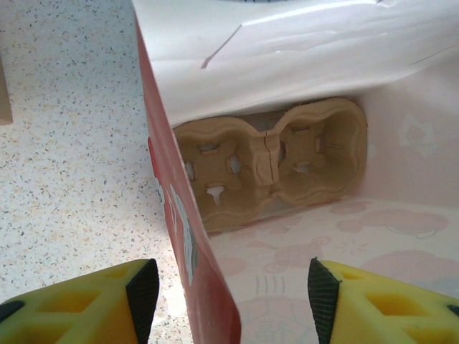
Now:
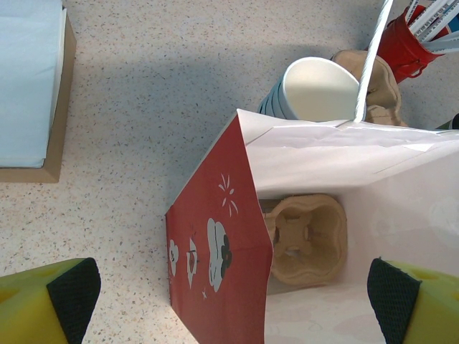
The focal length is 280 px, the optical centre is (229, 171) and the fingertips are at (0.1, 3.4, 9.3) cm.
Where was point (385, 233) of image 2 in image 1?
[418, 142]
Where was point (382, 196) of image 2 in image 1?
[418, 93]
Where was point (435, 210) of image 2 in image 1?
out of view
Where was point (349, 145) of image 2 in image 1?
[388, 31]
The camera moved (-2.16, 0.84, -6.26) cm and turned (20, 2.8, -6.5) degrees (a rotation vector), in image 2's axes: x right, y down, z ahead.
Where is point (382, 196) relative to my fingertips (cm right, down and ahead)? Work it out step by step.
Same point in image 1: (418, 93)
Lens distortion: small
With the camera's turn undone = (418, 93) rotated by (-20, -2.8, 6.5) degrees = (397, 213)
Parallax in y = 213 − 196 = 17 px
Pixels from centre = 213 − 171 = 42 px
Depth = (focal length × move down − pixels from centre × move ahead) ÷ parallax = (280 × 0.84 − 42 × (-6.26)) ÷ 17 = (235.2 − (-262.92)) ÷ 17 = 498.12 ÷ 17 = 29.3 cm
Right of the camera ≈ 16.2 cm
Down from the camera ≈ 2.6 cm
From the fingertips = (right, down, depth) − fingertips = (16.2, 2.6, 29.3) − (0.1, 3.4, 9.3) = (16.1, -0.8, 20.0) cm
Would the fingertips close on that exact spot? no
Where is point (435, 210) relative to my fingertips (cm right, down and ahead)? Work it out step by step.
Same point in image 1: out of view, so can't triangulate
Depth by eye ≈ 24.3 cm
Right of the camera ≈ 18.2 cm
Down from the camera ≈ 3.4 cm
From the fingertips = (right, down, depth) − fingertips = (18.2, 3.4, 24.3) − (0.1, 3.4, 9.3) = (18.1, 0.0, 15.0) cm
Would the fingertips close on that exact spot? no
